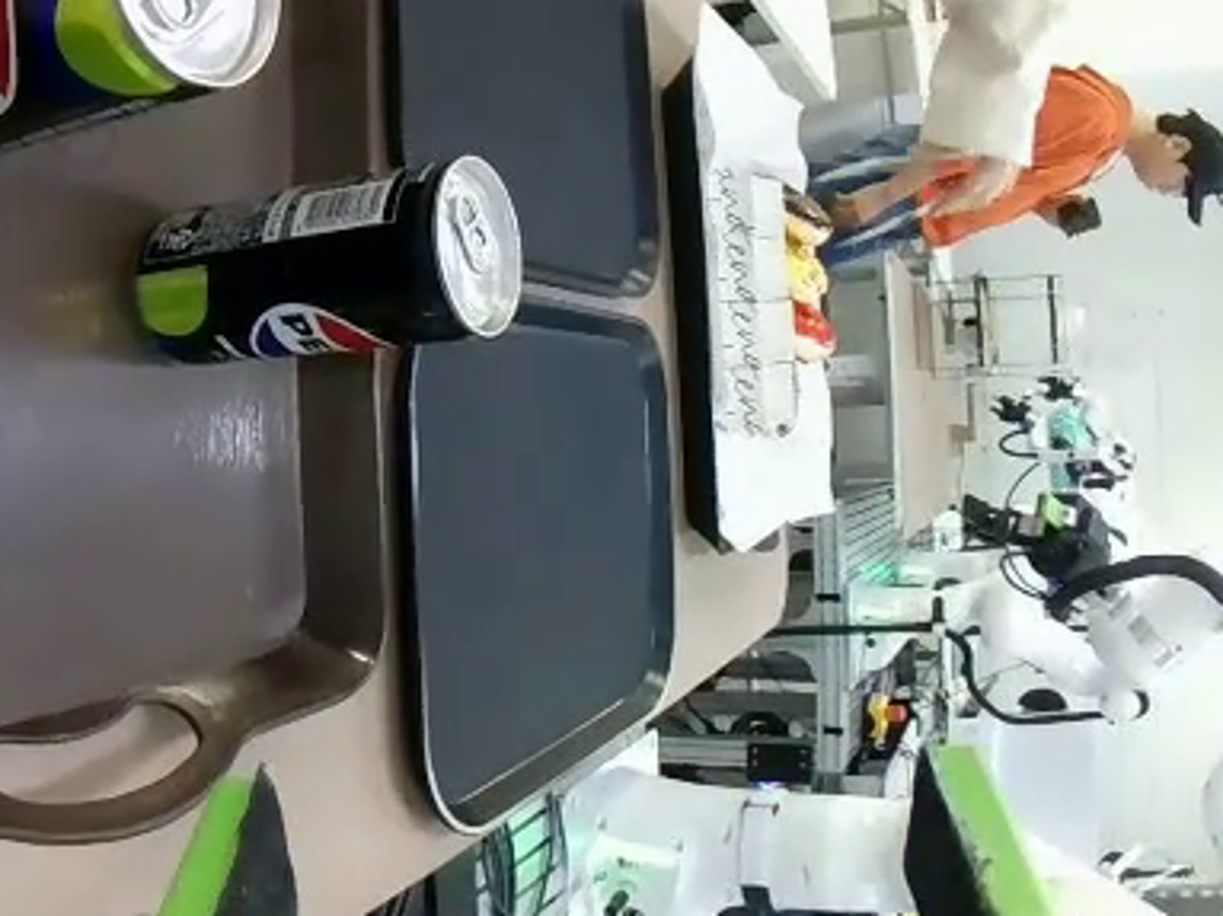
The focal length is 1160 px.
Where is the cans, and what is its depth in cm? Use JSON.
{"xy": [343, 260], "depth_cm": 31.5}
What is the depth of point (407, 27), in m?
0.522
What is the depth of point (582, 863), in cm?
102.2
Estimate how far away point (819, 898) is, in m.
0.997
